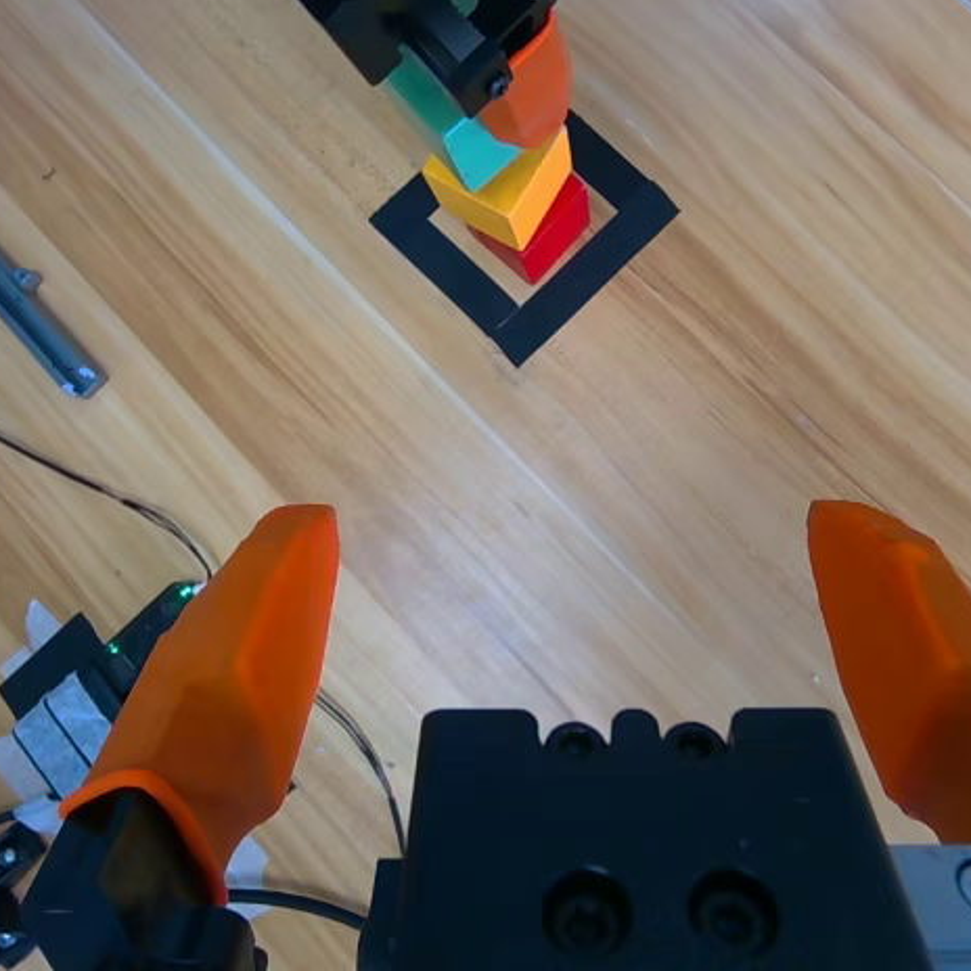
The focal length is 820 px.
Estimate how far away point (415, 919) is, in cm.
7.0
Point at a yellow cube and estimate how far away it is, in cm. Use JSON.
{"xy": [511, 206], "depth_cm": 29.5}
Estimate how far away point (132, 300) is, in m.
0.394
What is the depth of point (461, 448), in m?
0.371
